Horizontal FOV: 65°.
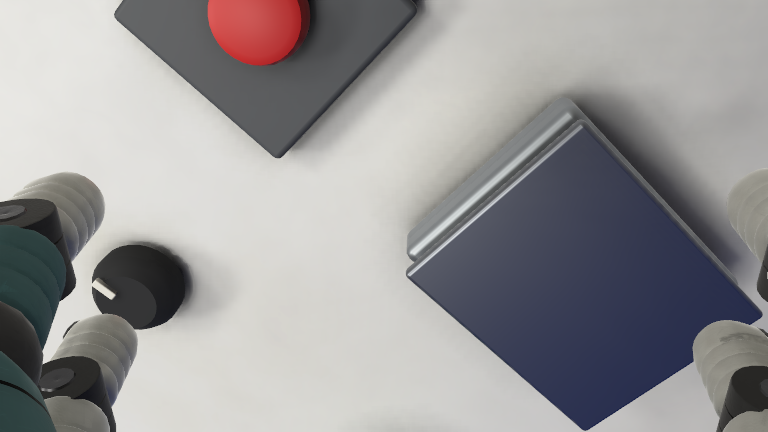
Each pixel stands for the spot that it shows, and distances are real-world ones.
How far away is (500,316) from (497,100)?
12.6 centimetres

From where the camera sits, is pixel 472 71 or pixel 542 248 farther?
pixel 472 71

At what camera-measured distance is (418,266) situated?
33.1 cm

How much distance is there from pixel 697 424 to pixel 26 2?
1.735 feet

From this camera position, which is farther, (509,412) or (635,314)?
(509,412)

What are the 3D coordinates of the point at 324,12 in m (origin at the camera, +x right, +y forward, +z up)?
(-0.032, 0.320, 0.109)

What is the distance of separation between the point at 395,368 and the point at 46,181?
1.136 ft

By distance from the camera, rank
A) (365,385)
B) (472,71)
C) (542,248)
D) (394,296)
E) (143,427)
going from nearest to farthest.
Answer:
(542,248), (472,71), (394,296), (365,385), (143,427)

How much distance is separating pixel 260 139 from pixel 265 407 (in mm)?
222

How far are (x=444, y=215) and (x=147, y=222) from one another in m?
0.199

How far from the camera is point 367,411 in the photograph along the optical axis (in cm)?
45.7

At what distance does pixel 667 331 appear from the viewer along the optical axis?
340 millimetres

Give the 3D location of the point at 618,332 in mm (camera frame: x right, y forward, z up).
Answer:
(134, 342, -67)

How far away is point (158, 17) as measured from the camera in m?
0.325

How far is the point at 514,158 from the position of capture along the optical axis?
0.332 m

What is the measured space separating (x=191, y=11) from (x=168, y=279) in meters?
0.173

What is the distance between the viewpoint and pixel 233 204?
15.34 inches

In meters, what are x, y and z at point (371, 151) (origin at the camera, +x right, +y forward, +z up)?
(-0.008, 0.370, 0.040)

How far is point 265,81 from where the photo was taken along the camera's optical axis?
33.7 centimetres

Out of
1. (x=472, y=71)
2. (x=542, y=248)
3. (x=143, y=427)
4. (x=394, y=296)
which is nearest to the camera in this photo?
(x=542, y=248)

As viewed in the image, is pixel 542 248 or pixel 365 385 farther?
pixel 365 385

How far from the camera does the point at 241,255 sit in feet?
1.330

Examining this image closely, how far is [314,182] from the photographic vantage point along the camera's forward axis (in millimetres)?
380
